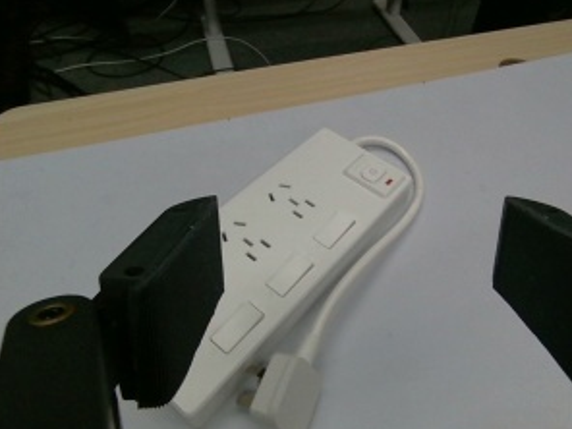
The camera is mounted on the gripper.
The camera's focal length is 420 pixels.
Where in the image can you see a power strip? -> [285, 269]
From this vantage point, how far off is pixel [431, 259]? [mm] -> 286
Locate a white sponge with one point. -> white sponge not visible
Quick one: depth of pixel [505, 109]? [mm] -> 388
